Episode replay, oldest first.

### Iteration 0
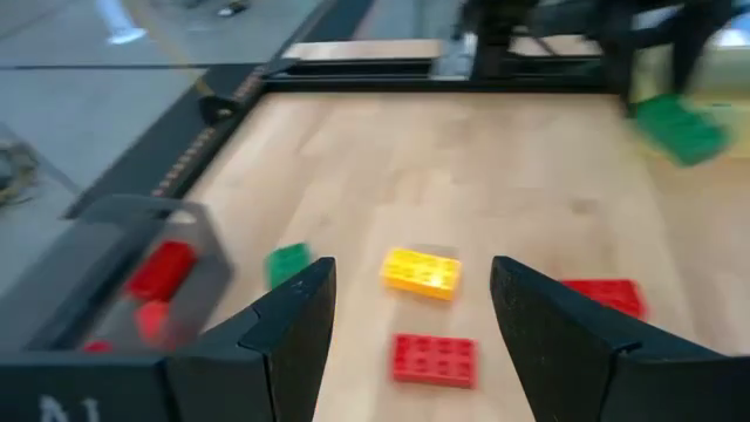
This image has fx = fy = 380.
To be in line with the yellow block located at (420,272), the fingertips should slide 1 inch right.

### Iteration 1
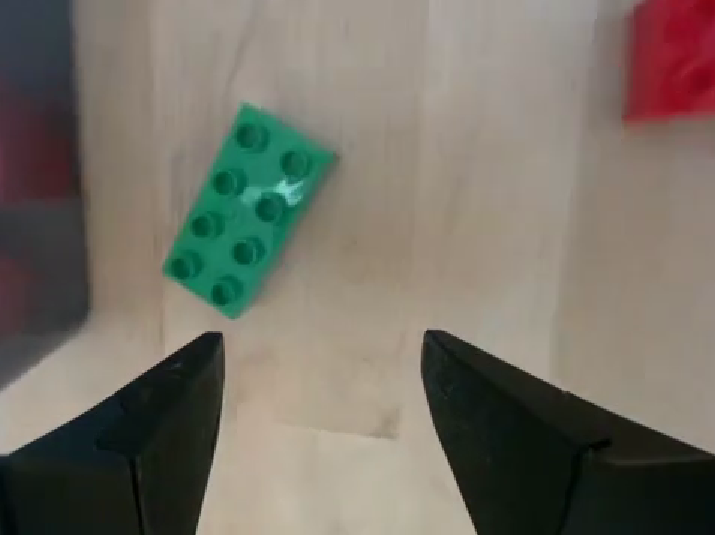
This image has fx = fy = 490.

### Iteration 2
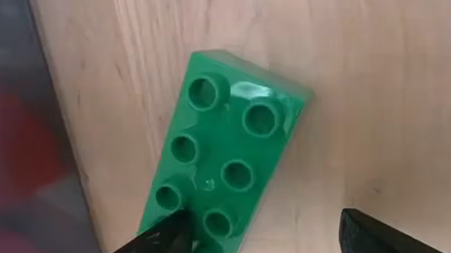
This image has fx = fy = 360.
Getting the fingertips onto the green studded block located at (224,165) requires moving 1 inch left, 1 inch up and 0 inches back.
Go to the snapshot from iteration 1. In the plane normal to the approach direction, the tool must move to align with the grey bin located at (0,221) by 4 inches left and 1 inch up.

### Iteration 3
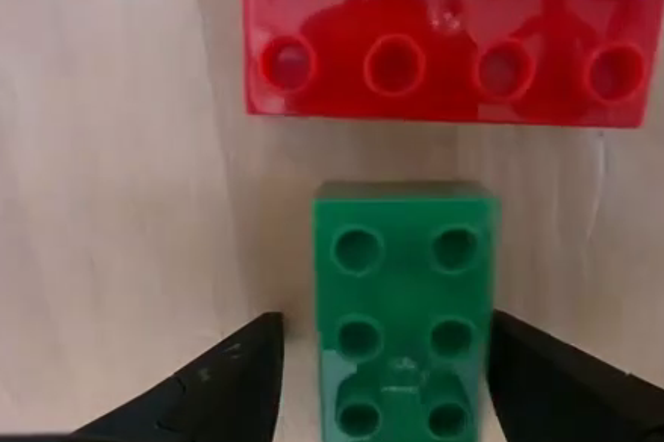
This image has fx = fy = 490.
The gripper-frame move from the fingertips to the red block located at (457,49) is 0 inches right, 2 inches up and 1 inch back.

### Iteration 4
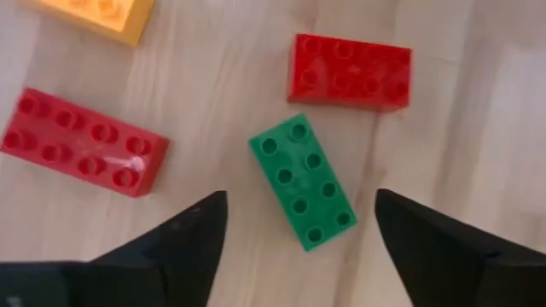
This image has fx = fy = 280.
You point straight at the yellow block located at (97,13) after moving 4 inches left and 3 inches up.
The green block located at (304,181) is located 1 inch from the end effector's fingertips.
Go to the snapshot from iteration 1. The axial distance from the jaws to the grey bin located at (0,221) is 2 inches.

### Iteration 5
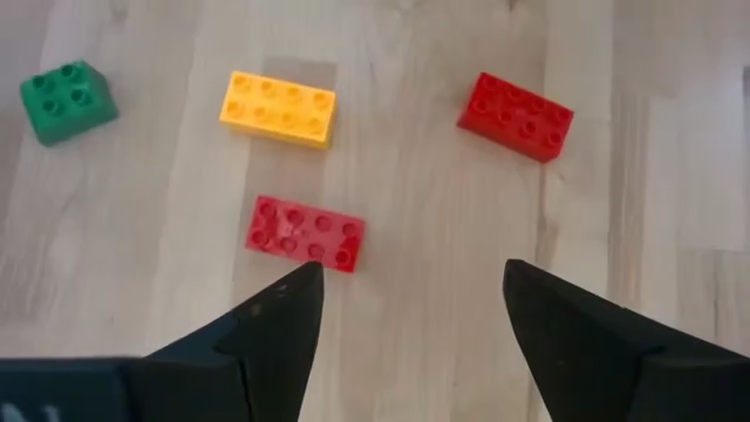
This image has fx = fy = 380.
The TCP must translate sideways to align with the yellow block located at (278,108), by 3 inches left.
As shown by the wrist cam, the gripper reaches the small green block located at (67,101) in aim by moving up.
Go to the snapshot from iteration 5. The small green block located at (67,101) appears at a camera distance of 9 inches.
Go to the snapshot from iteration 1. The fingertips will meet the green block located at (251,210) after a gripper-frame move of 1 inch left, 1 inch up and 2 inches forward.
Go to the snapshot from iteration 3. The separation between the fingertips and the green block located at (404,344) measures 1 inch.
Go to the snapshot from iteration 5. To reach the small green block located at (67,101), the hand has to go left.
